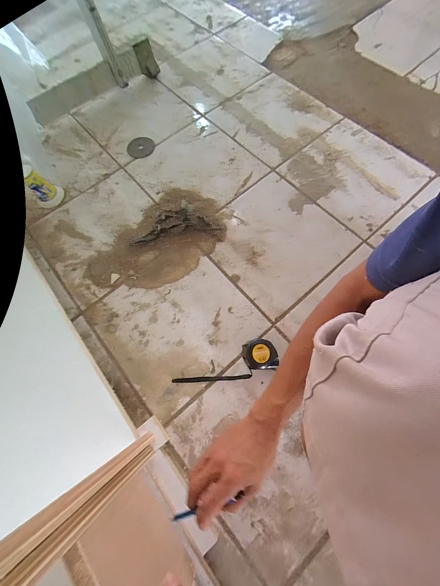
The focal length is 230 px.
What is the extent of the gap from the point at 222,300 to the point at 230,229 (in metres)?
0.183

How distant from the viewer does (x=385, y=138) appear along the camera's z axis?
63.3 centimetres

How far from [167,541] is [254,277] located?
1.465 ft

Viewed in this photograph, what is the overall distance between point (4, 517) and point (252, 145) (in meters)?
1.056

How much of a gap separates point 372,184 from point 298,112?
32.3cm

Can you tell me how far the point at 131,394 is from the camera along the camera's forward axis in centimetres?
45.5

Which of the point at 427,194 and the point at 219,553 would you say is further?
the point at 427,194

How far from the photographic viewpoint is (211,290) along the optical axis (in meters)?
0.521

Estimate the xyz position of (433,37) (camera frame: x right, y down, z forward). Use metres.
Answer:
(0.744, -0.893, 0.802)

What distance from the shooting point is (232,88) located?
74.3cm

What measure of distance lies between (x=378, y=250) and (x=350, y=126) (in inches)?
23.55

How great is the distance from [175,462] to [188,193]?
0.603 m

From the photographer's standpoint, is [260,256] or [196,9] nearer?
[260,256]

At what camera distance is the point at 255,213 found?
0.582 meters

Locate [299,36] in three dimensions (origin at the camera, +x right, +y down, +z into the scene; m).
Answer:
(0.303, -0.976, 0.873)

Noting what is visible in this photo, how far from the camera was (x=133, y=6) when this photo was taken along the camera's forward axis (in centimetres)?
89.7

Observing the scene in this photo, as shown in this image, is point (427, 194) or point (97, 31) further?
point (97, 31)

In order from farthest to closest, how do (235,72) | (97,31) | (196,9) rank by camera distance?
(196,9)
(235,72)
(97,31)

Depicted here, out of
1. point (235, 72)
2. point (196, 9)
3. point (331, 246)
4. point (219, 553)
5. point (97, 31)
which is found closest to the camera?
point (219, 553)

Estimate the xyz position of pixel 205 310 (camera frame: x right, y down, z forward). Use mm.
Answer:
(-31, 38, 506)

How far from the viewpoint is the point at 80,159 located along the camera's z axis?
26.18 inches

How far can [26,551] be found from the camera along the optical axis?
159mm

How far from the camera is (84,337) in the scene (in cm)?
49.5
